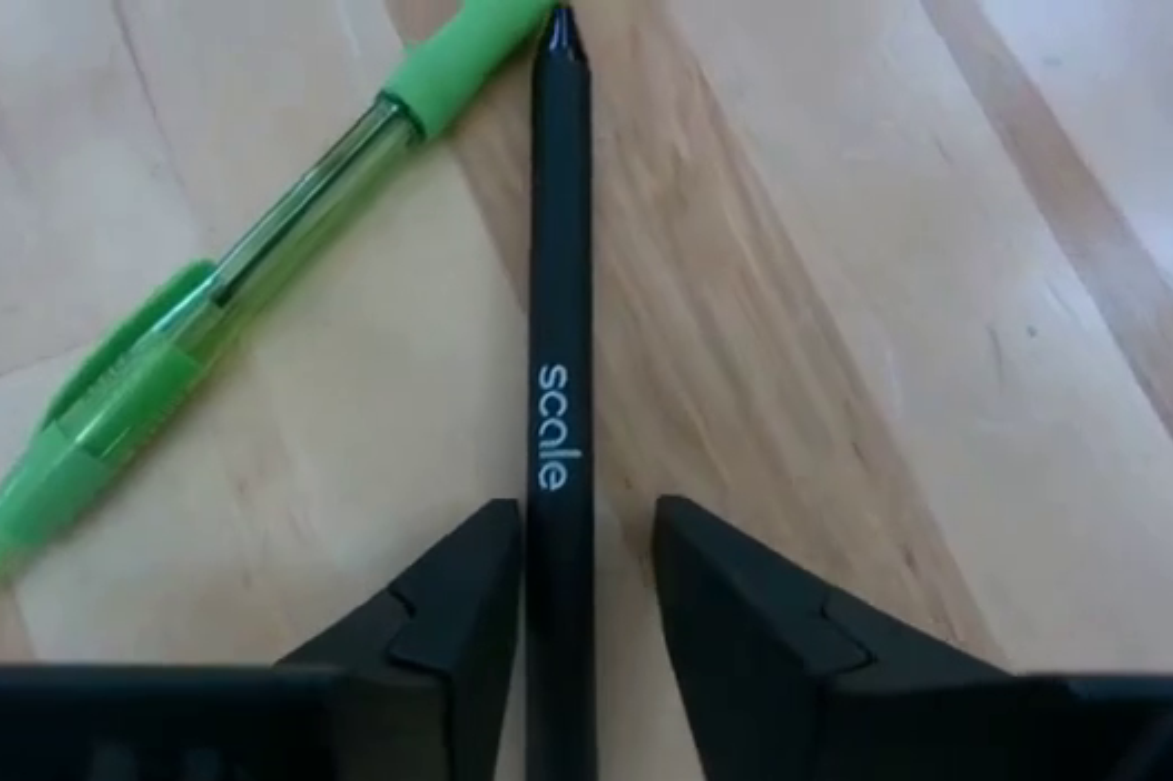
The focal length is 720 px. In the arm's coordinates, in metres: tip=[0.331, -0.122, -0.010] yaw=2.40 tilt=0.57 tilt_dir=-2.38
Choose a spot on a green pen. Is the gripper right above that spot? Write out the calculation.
Green pen: at (188, 354)
Going straight down, the gripper lands at: (590, 533)
Gap right in the picture ≈ -0.060 m
Gap up in the picture ≈ 0.026 m
Picture right, in the arm's axes = (cos(yaw), sin(yaw)) = (cos(2.40), sin(2.40)) = (-0.737, 0.675)
Picture up, in the arm's axes = (-sin(yaw), cos(yaw)) = (-0.675, -0.737)
Move = gap right * picture right + gap up * picture up = -0.060 * (-0.737, 0.675) + 0.026 * (-0.675, -0.737) = (0.027, -0.060) m
Goal = tip + move = (0.331, -0.122) + (0.027, -0.060) = (0.358, -0.182) m
Distance to move = sqrt(0.027^2 + (-0.060)^2) = 0.066 m
Lined up (within 0.02 m)? 0.066 >= 0.02, so no
